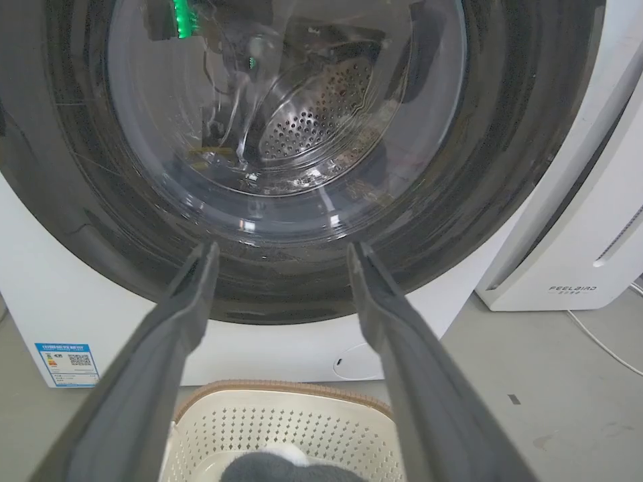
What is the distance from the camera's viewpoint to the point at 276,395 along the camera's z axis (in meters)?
0.423

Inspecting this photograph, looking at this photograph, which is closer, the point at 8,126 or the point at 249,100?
the point at 8,126

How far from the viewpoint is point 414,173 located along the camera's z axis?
1.169ft

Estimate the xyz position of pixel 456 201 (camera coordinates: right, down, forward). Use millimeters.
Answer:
(135, -40, 344)

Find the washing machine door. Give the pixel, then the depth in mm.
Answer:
(64, 188), 256 mm

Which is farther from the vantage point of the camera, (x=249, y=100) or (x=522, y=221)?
(x=522, y=221)

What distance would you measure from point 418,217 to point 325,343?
248mm

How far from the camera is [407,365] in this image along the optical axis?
0.064 metres

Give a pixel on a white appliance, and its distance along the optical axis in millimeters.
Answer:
[633,201], 669 millimeters

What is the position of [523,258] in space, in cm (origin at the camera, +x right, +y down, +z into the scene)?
(44.7, 3.9, 77.0)

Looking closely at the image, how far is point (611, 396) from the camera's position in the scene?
28.29 inches

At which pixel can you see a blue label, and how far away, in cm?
[66,365], 42.6 cm

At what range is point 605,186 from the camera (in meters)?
0.629

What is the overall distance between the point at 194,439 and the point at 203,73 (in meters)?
0.424

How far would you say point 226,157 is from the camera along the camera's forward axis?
0.340 m

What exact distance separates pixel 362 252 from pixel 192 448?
43.7 cm

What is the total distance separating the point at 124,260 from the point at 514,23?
1.302 ft

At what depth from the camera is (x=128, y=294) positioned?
1.214ft

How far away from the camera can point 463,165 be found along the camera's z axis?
12.87 inches
